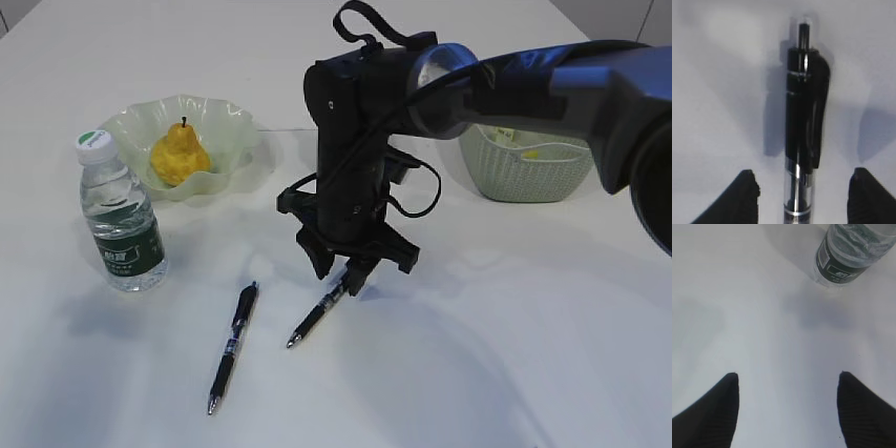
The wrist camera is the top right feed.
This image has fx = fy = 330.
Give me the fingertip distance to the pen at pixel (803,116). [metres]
0.023 metres from the fingertips.
